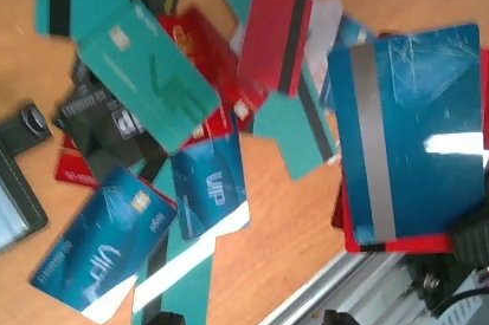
> For a two-finger grasp, how wide is the blue card @ (407,92)?
~5.2 centimeters
> Which object has the greater depth, the blue card @ (407,92) or the red card @ (272,49)?
The red card
